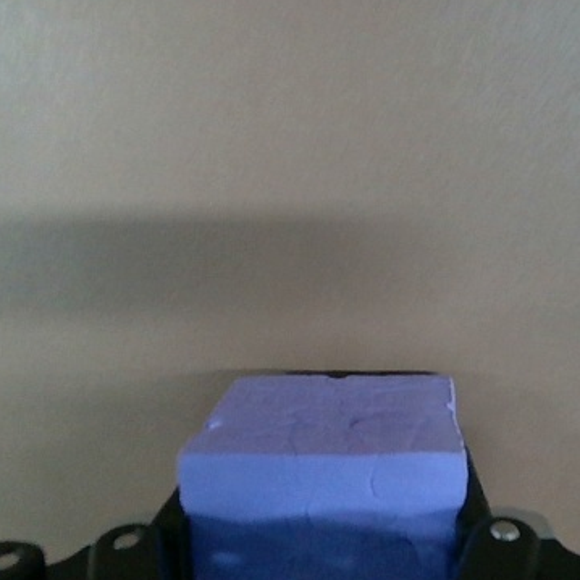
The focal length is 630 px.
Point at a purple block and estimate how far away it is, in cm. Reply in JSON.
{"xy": [325, 483], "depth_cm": 12.1}
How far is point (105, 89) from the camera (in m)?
0.16
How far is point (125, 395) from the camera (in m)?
0.18
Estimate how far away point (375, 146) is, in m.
0.16
